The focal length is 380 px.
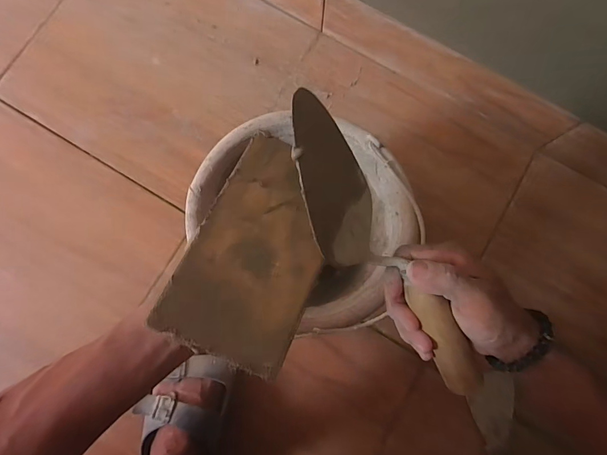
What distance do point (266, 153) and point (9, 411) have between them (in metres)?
0.248

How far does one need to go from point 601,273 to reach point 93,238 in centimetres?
74.4

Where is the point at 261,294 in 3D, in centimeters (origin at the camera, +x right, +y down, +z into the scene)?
(-2.7, 4.3, 23.9)

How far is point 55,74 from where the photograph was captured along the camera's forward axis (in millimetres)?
596

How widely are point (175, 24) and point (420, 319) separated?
1.962 ft

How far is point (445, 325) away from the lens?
11.50 inches

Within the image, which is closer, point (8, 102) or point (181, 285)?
point (181, 285)

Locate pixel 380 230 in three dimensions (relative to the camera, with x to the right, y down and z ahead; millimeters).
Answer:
(97, 4, 474)

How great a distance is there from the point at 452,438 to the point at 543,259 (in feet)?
0.940

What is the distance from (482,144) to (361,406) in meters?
0.431

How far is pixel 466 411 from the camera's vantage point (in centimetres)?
52.0

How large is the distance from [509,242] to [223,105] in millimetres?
485

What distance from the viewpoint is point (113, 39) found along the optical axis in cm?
60.7

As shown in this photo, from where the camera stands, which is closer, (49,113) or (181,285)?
(181,285)

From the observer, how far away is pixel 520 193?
0.573m

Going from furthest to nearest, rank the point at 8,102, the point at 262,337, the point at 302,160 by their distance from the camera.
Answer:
the point at 8,102
the point at 302,160
the point at 262,337

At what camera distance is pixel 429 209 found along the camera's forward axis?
0.599 meters

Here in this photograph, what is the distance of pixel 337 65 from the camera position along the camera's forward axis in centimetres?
61.2

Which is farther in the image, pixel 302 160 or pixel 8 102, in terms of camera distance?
pixel 8 102

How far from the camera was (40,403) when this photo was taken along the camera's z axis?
0.251 meters

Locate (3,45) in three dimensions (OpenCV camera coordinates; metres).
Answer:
(-0.481, -0.291, 0.602)

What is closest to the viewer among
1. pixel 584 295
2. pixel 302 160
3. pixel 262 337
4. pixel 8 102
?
pixel 262 337

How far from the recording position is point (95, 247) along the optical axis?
1.841ft
